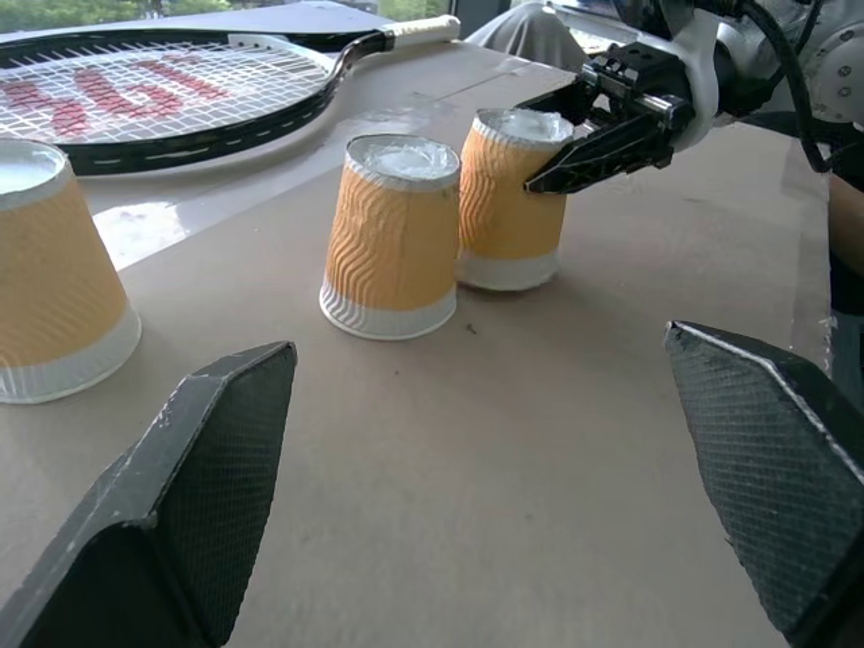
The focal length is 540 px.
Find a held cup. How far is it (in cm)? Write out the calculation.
Position in the image: (506, 203)
Edge pixels: (502, 291), (520, 110)
Apparent span = √((520 − 502)² + (291 − 110)²) = 182 px
Real span ≈ 9.9 cm
Depth = focal length × real span ÷ apparent span = 540 × 9.9 ÷ 182 = 29.4 cm
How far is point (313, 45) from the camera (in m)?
0.58
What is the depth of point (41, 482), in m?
0.18
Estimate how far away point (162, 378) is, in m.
0.23
